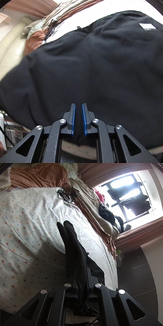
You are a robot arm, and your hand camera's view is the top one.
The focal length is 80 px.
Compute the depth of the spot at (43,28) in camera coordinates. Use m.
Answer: Close to 0.763m.
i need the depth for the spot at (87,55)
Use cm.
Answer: Somewhere near 15.5cm.
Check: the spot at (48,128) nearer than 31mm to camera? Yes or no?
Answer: No
